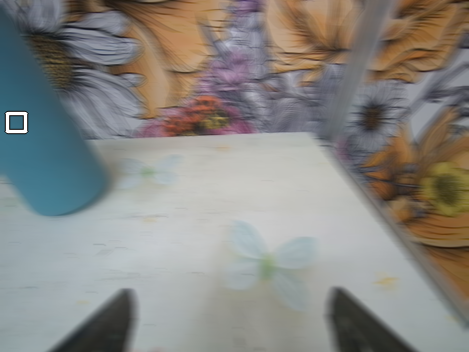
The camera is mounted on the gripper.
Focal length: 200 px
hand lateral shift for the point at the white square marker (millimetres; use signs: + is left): +206
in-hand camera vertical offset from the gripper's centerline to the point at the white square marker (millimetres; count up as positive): +54
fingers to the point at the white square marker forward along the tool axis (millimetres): 137
